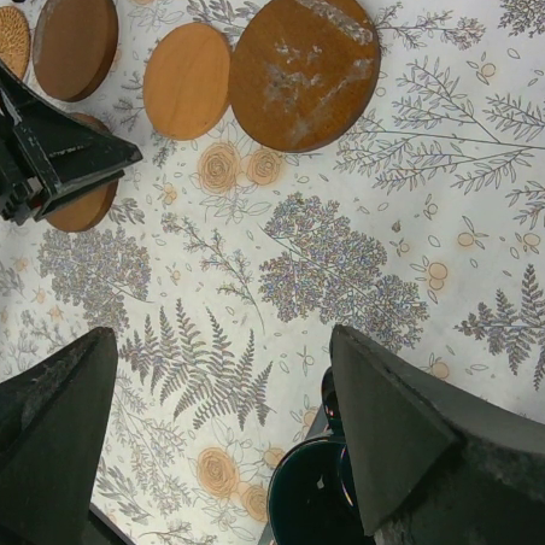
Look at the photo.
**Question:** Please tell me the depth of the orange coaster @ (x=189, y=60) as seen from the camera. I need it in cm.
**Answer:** 40.5 centimetres from the camera.

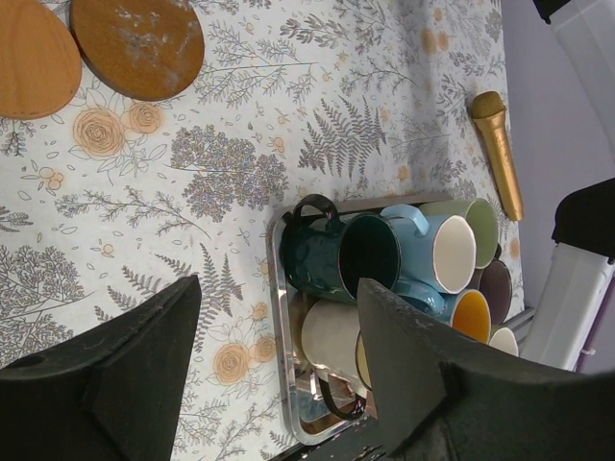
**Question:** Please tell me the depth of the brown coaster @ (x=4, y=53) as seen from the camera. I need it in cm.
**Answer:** 28.2 centimetres from the camera.

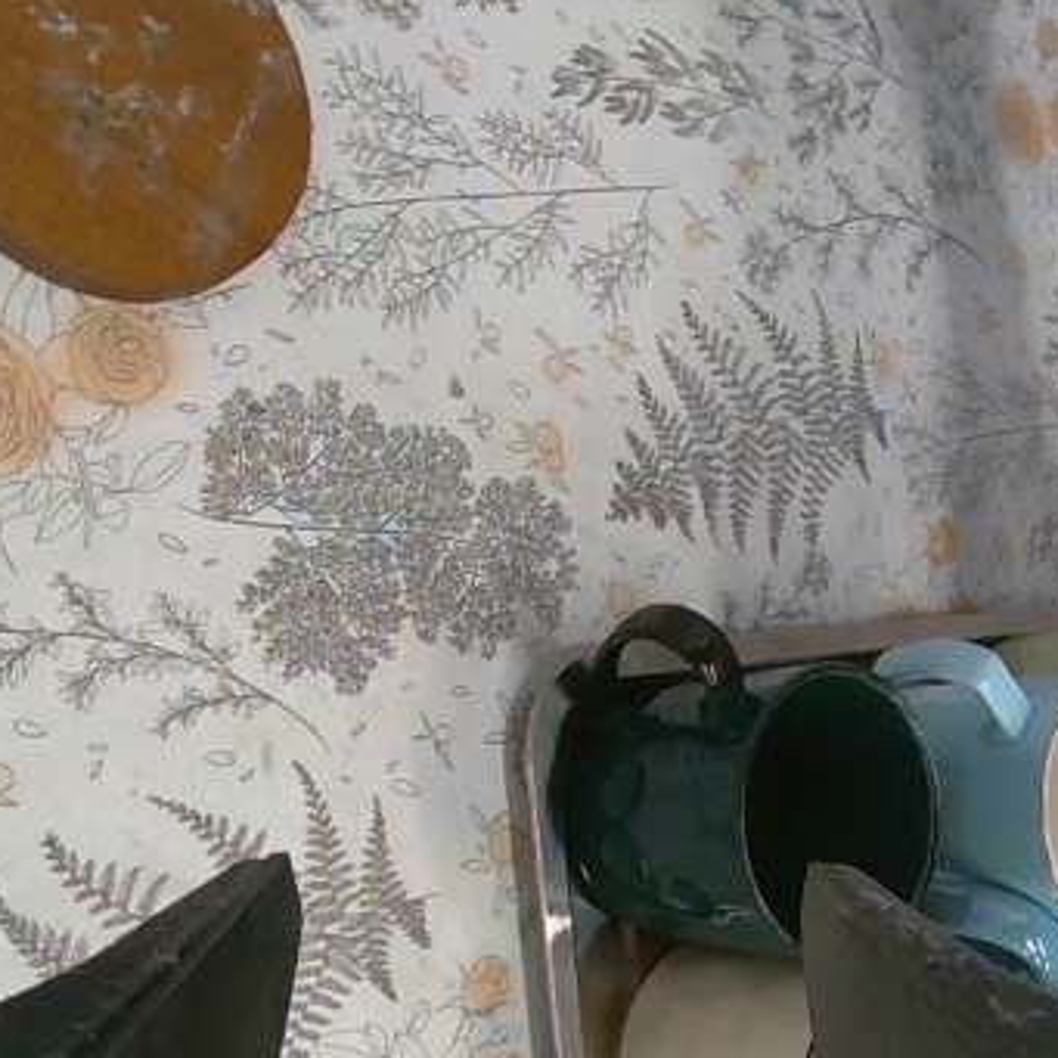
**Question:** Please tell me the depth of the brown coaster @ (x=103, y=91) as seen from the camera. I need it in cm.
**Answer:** 33.7 centimetres from the camera.

